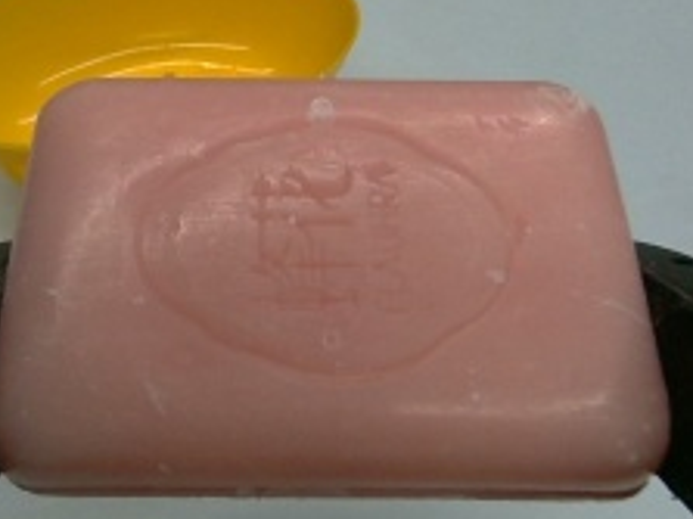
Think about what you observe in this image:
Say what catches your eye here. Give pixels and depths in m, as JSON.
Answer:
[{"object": "yellow dish", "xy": [135, 35], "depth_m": 0.209}]

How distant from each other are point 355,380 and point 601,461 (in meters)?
0.03

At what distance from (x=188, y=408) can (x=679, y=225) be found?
0.778ft

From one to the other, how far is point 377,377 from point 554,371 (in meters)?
0.02

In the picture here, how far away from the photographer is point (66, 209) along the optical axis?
75mm

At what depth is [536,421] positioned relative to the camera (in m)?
0.07

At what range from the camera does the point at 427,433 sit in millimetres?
72

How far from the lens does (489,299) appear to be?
3.05 inches

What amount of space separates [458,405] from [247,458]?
2.3cm

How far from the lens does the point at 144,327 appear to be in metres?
0.07

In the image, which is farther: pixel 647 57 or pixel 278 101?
pixel 647 57

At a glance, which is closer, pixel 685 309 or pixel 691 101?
pixel 685 309

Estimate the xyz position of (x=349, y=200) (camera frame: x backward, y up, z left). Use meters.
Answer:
(-0.079, 0.007, 0.000)

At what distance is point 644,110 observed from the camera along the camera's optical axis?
291 millimetres

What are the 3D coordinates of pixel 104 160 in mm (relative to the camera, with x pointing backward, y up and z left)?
(-77, 12, 29)

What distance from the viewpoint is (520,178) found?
84 millimetres

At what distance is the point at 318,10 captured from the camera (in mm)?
210

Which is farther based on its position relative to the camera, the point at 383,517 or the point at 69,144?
the point at 383,517
